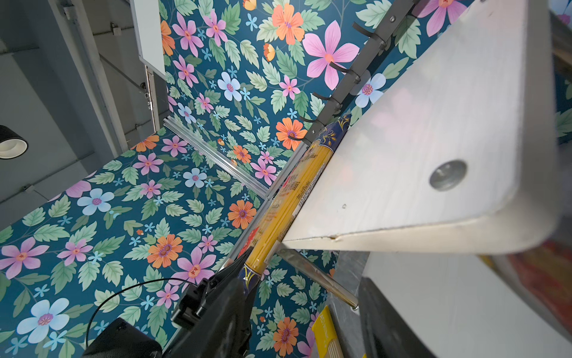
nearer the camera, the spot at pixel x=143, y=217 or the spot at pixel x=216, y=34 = The spot at pixel x=216, y=34
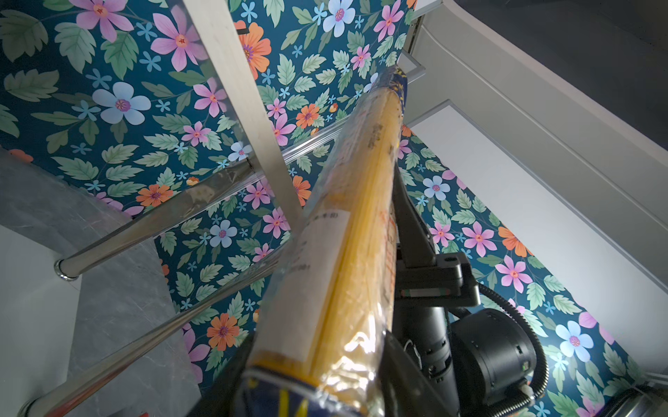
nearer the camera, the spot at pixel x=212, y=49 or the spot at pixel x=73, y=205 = The spot at pixel x=212, y=49
